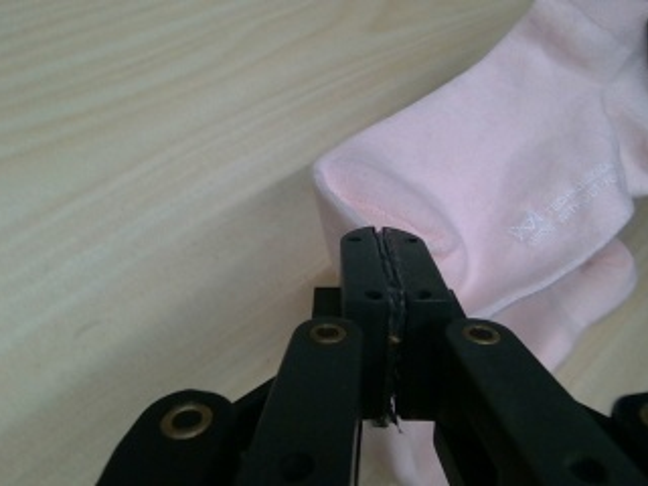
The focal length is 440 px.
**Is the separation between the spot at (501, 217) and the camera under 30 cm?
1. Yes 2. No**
1

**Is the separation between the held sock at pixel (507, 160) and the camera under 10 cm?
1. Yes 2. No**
2

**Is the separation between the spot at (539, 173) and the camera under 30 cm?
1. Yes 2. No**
1

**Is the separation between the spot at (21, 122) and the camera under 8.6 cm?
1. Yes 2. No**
2

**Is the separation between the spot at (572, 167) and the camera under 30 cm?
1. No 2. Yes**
2

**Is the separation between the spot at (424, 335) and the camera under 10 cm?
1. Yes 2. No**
1

